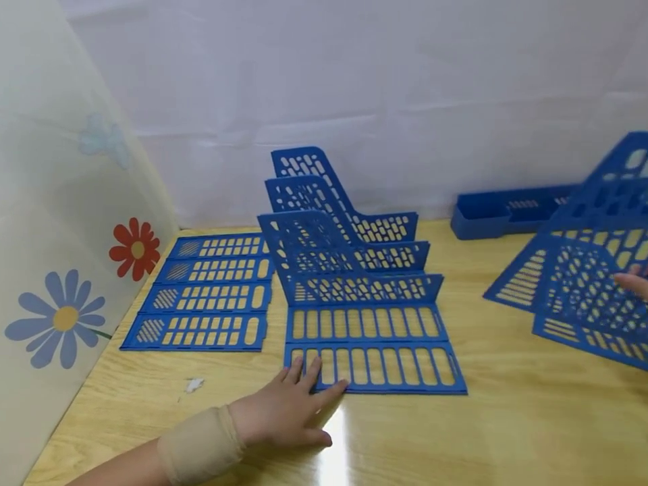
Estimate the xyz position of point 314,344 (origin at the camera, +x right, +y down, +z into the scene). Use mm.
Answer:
(-16, 181, 515)

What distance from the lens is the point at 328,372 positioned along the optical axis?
0.478 m

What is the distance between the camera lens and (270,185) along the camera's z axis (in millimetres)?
456

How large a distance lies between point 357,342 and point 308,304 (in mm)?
116

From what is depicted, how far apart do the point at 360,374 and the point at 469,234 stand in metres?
0.368

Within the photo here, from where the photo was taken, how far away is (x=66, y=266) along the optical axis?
18.66 inches

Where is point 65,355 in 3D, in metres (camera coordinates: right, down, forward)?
(-0.411, 0.199, 0.458)

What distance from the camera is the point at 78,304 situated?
49.1 cm

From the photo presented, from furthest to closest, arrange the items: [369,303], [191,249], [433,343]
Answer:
[191,249]
[369,303]
[433,343]

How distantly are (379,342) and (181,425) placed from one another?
306 millimetres

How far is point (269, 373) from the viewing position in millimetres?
487

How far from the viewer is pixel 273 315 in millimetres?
567

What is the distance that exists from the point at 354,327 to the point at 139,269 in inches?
18.58

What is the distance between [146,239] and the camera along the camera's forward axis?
2.182 feet

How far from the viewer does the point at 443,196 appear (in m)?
0.685

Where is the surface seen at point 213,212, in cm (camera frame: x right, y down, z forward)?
(-25.6, -7.9, 71.4)

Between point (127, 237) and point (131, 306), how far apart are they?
0.512 feet

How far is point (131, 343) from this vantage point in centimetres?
53.4

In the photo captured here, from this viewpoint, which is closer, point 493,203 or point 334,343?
point 334,343

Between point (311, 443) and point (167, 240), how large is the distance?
589 mm

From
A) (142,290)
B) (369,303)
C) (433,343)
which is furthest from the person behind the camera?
(142,290)

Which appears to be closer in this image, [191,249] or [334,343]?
[334,343]

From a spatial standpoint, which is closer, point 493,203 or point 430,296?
point 430,296
